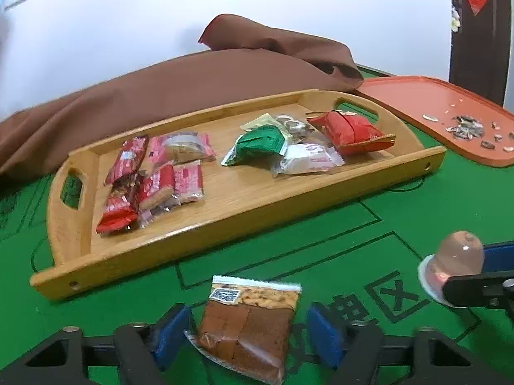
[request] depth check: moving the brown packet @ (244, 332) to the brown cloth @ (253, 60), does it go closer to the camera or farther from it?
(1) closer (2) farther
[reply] 2
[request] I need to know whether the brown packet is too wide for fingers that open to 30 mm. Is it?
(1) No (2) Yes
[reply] 2
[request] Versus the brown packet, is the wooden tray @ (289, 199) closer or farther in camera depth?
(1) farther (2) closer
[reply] 1
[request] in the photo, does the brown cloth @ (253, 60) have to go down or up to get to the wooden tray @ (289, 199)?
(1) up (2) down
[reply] 2
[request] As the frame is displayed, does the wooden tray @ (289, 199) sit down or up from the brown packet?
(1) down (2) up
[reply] 2
